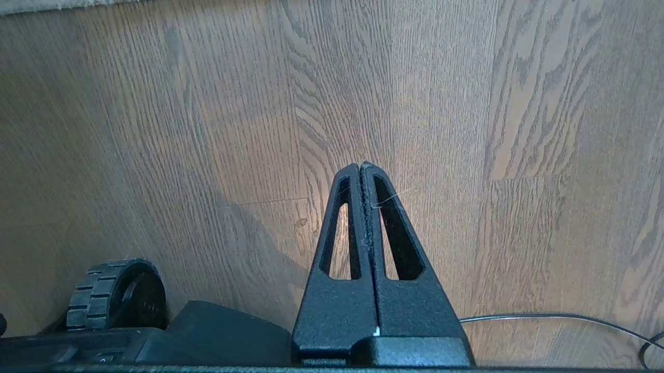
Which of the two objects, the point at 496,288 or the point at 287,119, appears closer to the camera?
the point at 287,119

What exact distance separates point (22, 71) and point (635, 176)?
2.715 ft

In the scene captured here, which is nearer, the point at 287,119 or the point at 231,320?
the point at 287,119

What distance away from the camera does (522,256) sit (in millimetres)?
518

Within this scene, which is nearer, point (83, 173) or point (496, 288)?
point (83, 173)

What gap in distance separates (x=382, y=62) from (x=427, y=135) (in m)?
0.111

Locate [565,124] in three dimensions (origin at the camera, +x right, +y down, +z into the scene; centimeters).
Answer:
(30.9, -8.9, 43.7)

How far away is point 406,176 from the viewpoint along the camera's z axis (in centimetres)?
46.6

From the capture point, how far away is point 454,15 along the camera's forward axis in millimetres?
384

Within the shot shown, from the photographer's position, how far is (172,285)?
54.8 cm

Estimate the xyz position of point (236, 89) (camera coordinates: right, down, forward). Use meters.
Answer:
(-0.122, -0.128, 0.421)

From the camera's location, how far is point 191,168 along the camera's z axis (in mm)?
465

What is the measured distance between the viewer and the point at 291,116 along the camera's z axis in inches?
17.12

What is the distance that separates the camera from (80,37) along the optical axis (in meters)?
0.395

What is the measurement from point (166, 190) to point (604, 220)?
651 mm

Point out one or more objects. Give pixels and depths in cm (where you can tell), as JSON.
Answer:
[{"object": "base wheels", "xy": [111, 292], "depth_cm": 42.8}, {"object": "cable", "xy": [561, 315]}]

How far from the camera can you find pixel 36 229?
50.6 cm

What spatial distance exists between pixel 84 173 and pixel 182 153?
0.147 m
